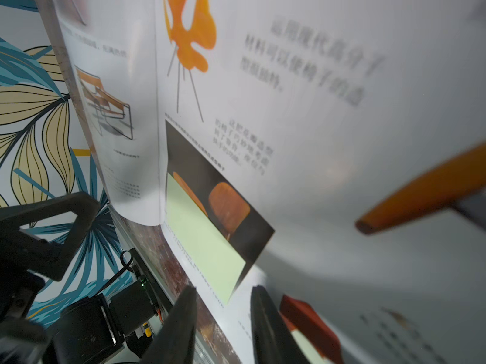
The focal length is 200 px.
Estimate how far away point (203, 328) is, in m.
0.216
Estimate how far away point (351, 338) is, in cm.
6.7
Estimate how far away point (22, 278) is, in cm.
15.4
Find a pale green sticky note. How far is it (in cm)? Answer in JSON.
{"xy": [220, 263], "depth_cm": 12.4}
